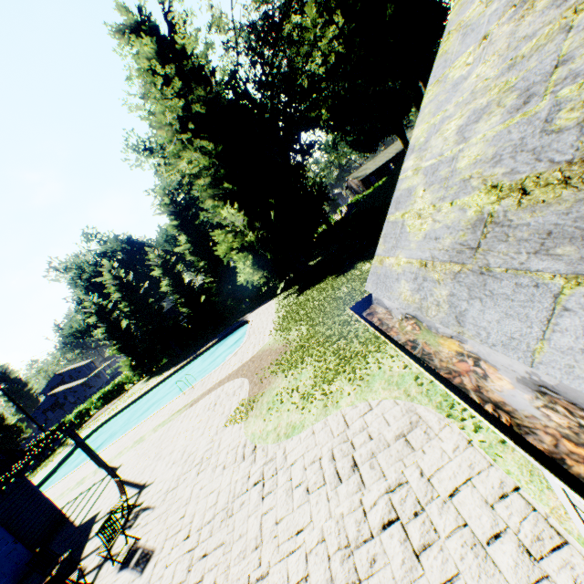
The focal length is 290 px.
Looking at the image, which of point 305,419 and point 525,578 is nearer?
point 525,578

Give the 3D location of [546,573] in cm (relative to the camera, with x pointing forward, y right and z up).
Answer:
(293, 255, -282)

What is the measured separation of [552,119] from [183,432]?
14.4m

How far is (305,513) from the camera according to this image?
5.28m

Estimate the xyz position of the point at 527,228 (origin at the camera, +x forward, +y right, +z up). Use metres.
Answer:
(1.02, 0.83, 0.22)

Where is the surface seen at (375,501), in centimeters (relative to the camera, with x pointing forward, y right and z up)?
(466, 133, -334)

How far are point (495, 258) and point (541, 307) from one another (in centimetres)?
29

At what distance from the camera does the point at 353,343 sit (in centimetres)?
980

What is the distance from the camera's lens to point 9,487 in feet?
29.8

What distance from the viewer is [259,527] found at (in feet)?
18.5

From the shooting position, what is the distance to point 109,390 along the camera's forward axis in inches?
1534

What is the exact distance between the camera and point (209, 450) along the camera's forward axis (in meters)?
9.68

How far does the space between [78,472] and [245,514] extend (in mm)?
18046

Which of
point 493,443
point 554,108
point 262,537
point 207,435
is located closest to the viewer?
point 554,108

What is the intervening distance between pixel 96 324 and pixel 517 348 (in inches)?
2285

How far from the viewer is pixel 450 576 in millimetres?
3352

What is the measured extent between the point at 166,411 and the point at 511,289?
19.5 meters

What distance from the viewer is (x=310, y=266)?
89.4 feet

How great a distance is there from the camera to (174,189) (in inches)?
1503

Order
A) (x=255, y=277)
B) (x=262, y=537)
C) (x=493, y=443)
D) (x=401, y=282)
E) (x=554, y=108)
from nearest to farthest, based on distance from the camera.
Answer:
(x=554, y=108), (x=401, y=282), (x=493, y=443), (x=262, y=537), (x=255, y=277)

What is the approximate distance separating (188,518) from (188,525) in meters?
0.23

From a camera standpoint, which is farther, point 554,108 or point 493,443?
point 493,443

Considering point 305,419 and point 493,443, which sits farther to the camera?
point 305,419
